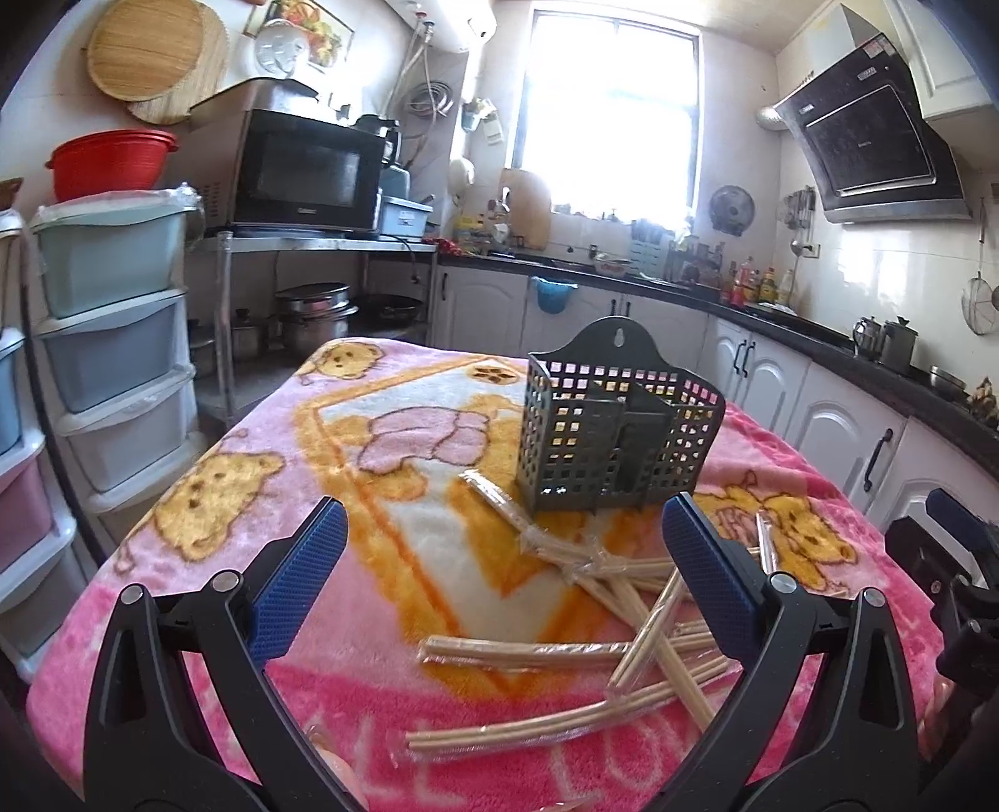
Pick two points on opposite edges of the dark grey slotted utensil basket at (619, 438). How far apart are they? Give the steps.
Real size ≈ 17.6 cm
Opposite edges: (620, 316), (622, 508)
Size in pixels = sqrt((622 - 620)^2 + (508 - 316)^2) = 192 px
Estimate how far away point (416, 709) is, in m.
0.14
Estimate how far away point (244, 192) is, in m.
0.56
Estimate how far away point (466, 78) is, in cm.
155.4
